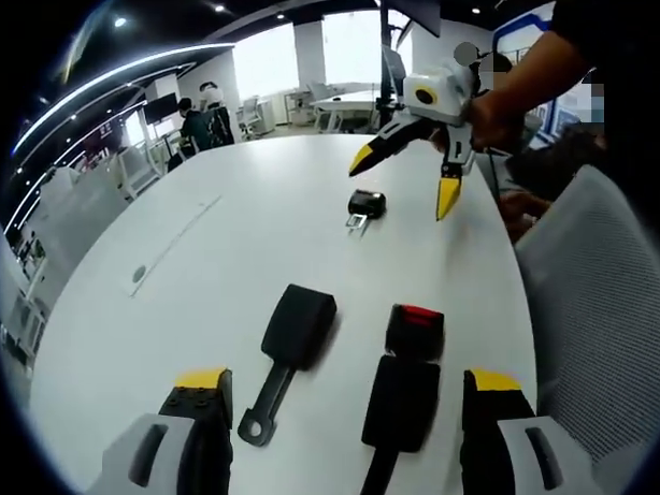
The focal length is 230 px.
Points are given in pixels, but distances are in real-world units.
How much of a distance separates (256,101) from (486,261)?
4.856m

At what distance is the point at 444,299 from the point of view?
0.223 m

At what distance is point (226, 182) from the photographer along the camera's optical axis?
51.4cm

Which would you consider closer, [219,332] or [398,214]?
[219,332]

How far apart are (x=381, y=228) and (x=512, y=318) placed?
21.4 cm

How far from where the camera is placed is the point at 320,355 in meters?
0.195

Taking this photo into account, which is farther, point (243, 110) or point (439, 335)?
point (243, 110)

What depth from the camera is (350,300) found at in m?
0.236

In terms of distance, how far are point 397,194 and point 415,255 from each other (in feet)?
0.487

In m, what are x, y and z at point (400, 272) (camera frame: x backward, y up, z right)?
(-0.256, -0.029, 0.082)

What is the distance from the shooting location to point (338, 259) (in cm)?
28.1

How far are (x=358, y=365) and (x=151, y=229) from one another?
1.701ft

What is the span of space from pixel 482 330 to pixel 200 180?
715 mm

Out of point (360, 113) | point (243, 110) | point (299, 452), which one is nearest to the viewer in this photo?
point (299, 452)

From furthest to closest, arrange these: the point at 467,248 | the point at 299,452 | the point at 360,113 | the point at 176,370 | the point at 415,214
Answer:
the point at 360,113, the point at 415,214, the point at 467,248, the point at 176,370, the point at 299,452

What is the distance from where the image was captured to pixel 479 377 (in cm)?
7.4

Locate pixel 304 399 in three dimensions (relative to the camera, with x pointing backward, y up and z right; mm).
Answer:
(-165, -132, -24)

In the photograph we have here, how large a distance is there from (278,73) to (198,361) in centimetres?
540.2

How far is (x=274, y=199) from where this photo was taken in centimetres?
40.7

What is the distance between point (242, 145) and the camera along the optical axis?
0.840 metres

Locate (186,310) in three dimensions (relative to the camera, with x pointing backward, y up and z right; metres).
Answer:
(-0.242, -0.078, -0.186)

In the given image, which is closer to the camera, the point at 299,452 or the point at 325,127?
the point at 299,452

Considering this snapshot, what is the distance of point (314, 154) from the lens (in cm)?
58.9
